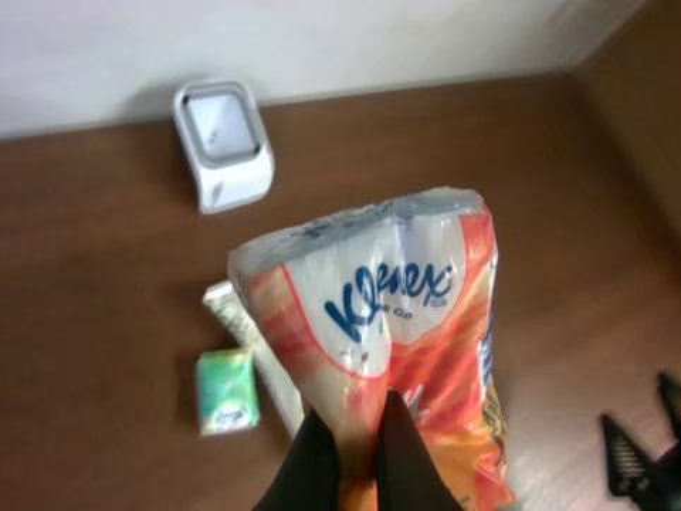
depth to the surface at (332, 297): 8.0 cm.
the surface at (248, 379) distance from viewpoint: 47.2 cm.
closer: the surface at (47, 87) or the surface at (419, 470): The surface at (419, 470).
